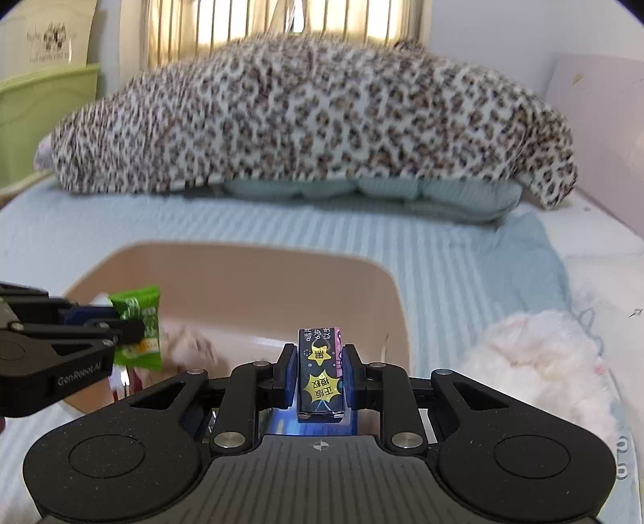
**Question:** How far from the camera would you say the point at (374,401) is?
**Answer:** Its depth is about 9.0 centimetres.

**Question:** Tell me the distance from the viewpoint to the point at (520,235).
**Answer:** It's 51.2 centimetres away.

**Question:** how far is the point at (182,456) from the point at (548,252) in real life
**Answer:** That's roughly 61.4 centimetres.

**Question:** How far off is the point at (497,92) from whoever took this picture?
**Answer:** About 43.1 centimetres.

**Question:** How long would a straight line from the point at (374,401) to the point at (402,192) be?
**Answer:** Straight line: 60.8 centimetres.

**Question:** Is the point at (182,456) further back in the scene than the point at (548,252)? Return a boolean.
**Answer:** false

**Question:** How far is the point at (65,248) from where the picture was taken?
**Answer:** Estimated at 44.9 centimetres.

